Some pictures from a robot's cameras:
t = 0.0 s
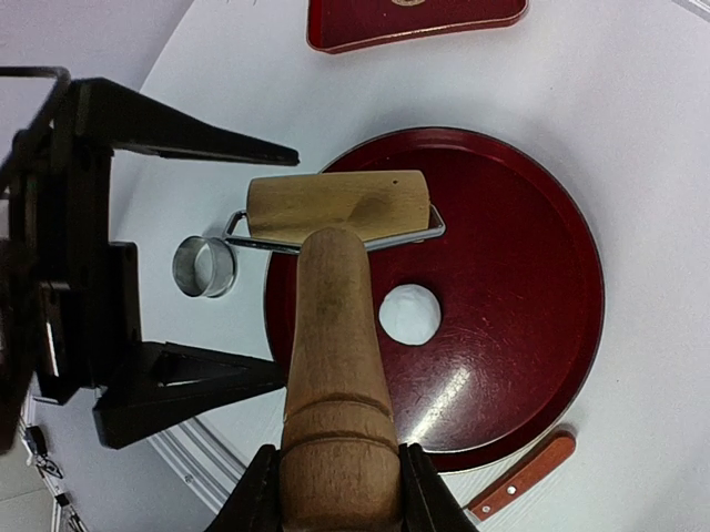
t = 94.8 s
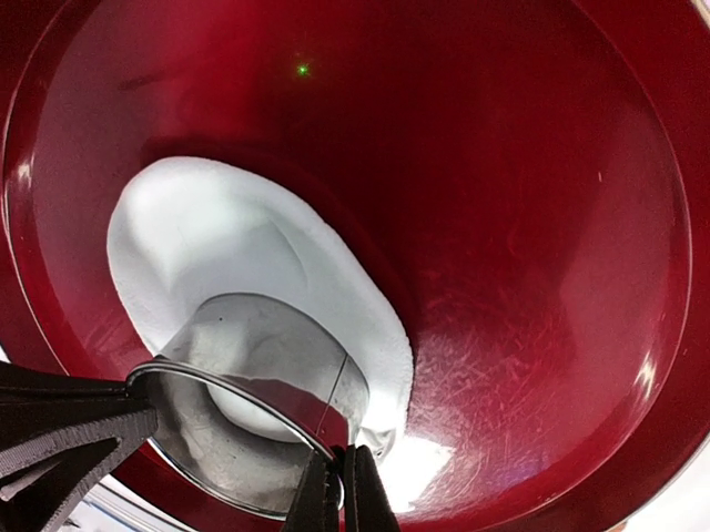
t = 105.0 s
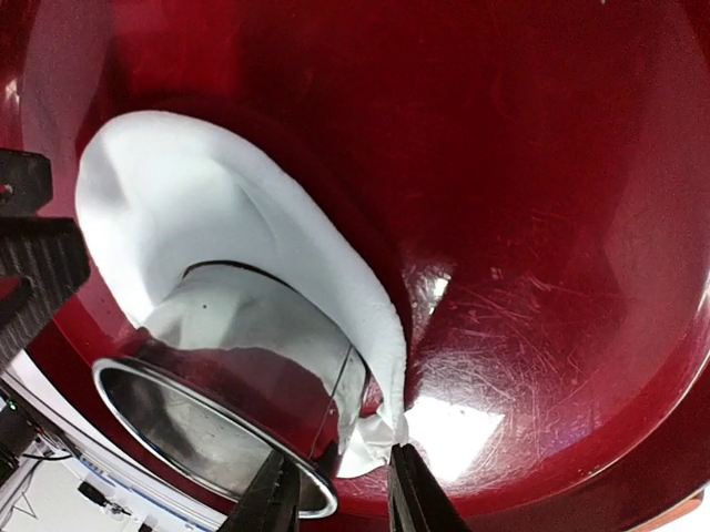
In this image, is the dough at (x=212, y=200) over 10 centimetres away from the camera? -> No
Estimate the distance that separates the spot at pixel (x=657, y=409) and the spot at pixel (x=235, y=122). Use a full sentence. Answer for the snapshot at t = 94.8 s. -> Between the spot at pixel (x=657, y=409) and the spot at pixel (x=235, y=122), the distance is 15.7 centimetres.
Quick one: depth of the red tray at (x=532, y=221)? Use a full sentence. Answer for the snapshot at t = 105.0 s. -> The estimated depth of the red tray at (x=532, y=221) from the camera is 6.8 centimetres.
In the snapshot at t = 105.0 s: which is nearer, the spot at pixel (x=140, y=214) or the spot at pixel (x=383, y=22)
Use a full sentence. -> Between the spot at pixel (x=140, y=214) and the spot at pixel (x=383, y=22), the one that comes first in depth is the spot at pixel (x=383, y=22).
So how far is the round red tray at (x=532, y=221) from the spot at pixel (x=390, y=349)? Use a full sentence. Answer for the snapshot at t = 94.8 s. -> Measured in 3D, the distance from the round red tray at (x=532, y=221) to the spot at pixel (x=390, y=349) is 4.8 centimetres.
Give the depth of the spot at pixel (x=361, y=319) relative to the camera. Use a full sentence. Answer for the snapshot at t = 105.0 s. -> The estimated depth of the spot at pixel (x=361, y=319) from the camera is 8.6 centimetres.
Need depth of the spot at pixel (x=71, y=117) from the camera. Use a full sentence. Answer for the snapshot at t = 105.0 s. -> The distance between the lens and the spot at pixel (x=71, y=117) is 9.0 centimetres.
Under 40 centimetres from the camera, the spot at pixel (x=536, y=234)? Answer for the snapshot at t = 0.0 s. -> Yes
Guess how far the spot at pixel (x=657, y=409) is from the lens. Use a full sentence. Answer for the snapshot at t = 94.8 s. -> The range from the camera to the spot at pixel (x=657, y=409) is 9.3 centimetres.
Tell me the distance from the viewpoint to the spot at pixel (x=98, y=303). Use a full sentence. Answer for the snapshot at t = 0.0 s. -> The spot at pixel (x=98, y=303) is at a depth of 13.7 centimetres.
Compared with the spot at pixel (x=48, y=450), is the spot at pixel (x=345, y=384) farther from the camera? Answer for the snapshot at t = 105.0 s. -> No
